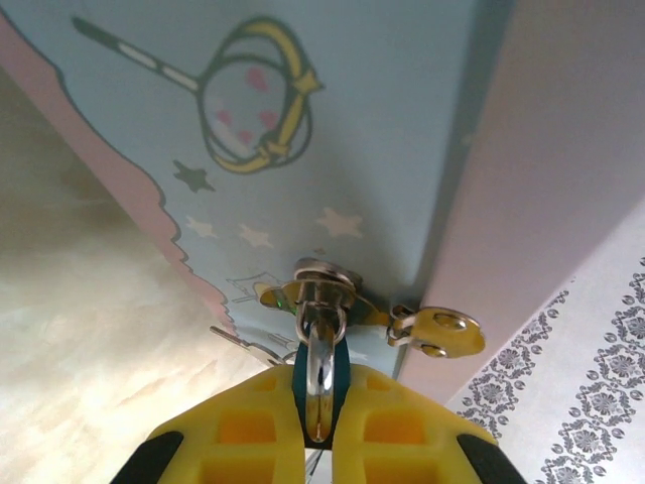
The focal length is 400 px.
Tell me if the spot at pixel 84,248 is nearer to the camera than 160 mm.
Yes.
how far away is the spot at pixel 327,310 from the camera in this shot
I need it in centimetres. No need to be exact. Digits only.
7
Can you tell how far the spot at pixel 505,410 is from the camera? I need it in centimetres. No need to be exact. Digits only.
60
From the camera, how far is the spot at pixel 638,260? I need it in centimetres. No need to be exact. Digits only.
56
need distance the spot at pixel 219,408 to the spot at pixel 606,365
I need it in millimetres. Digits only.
675
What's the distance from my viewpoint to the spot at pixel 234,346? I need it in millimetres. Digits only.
205
